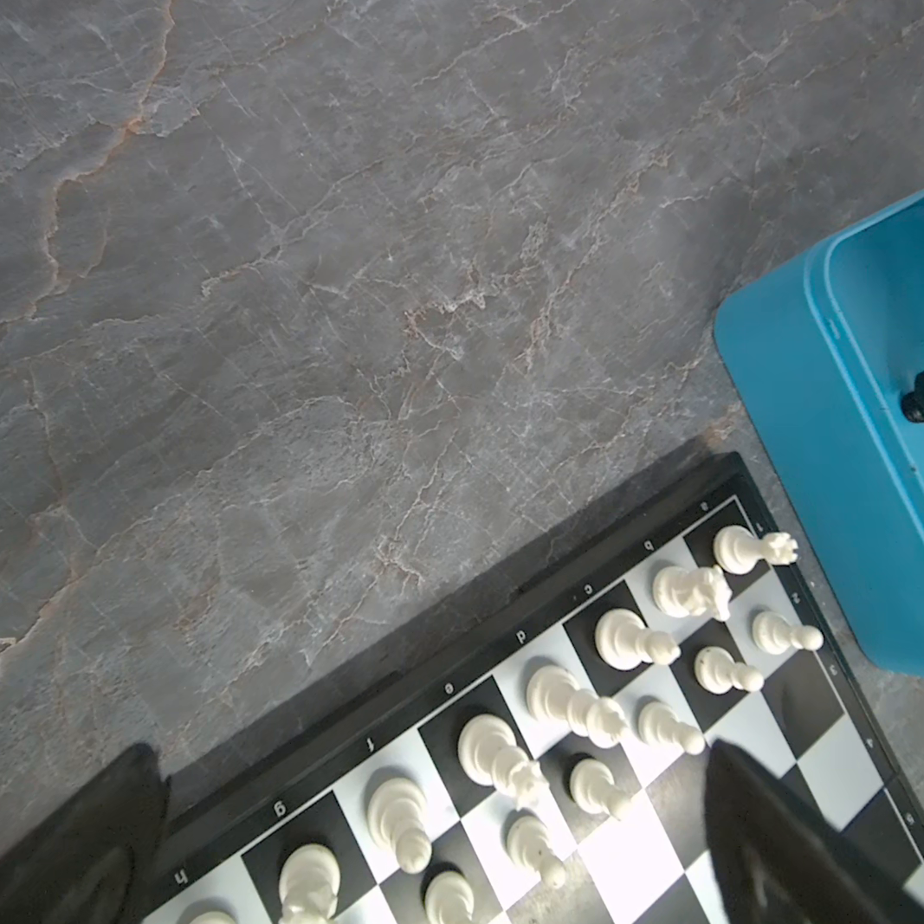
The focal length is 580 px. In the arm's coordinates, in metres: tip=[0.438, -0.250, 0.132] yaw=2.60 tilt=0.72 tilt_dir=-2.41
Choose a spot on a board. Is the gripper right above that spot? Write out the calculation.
Board: pixel (803, 696)
Where the gripper would land: (346, 666)
Offset right in the picture ≈ 0.183 m
Offset up in the picture ≈ -0.016 m
Picture right, in the arm's axes = (cos(yaw), sin(yaw)) = (cos(2.60), sin(2.60)) = (-0.857, 0.516)
Picture up, in the arm's axes = (-sin(yaw), cos(yaw)) = (-0.516, -0.857)
Move = offset right × picture right + offset up × picture up = 0.183 × (-0.857, 0.516) + (-0.016) × (-0.516, -0.857) = (-0.149, 0.108) m
Target = tip + move = (0.438, -0.250) + (-0.149, 0.108) = (0.289, -0.142) m
Distance to move = √((-0.149)² + 0.108²) = 0.184 m
Lined up (within 0.02 m)? 0.184 ≥ 0.02, so no
